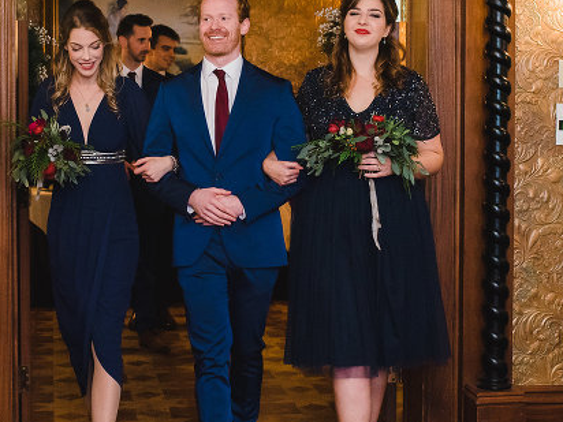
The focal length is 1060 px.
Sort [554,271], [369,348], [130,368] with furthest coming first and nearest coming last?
[130,368], [554,271], [369,348]

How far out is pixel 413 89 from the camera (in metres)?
3.91

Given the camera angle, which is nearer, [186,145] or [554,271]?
[186,145]

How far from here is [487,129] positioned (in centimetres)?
449

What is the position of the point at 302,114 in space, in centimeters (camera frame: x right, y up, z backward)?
(8, 37, -408)

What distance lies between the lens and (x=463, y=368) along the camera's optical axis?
4.67 m

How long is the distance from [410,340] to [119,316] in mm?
1092

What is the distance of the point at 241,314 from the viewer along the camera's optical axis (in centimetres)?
406

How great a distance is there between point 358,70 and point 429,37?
731mm

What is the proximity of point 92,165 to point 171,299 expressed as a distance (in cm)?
416

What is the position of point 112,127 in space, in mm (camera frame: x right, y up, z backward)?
(-662, 327, -4112)

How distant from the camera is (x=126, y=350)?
21.6 feet

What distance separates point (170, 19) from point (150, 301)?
10.0 feet

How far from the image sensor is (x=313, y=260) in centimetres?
389

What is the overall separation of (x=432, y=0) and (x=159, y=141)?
4.51ft

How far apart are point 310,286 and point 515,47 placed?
1.52 m

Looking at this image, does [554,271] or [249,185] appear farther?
[554,271]

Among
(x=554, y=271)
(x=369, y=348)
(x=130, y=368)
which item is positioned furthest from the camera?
(x=130, y=368)

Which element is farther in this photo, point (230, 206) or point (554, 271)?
point (554, 271)

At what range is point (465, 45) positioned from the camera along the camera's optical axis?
14.8ft

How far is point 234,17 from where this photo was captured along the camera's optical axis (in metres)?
3.91

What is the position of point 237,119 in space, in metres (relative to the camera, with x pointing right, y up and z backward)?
(-0.17, 0.34, -3.94)

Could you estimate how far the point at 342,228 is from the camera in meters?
3.87
